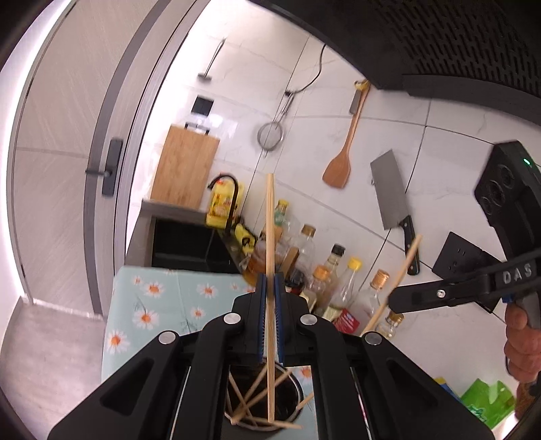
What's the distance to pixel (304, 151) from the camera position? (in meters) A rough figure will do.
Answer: It's 0.74 meters away.
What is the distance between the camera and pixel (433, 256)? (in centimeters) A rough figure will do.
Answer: 33 centimeters.
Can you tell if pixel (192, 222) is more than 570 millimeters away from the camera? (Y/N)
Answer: Y
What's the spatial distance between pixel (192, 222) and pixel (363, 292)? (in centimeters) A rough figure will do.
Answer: Roughly 81 centimeters.
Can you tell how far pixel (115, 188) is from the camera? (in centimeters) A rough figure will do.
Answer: Depth: 78 centimeters.
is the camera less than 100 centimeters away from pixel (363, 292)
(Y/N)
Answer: Y
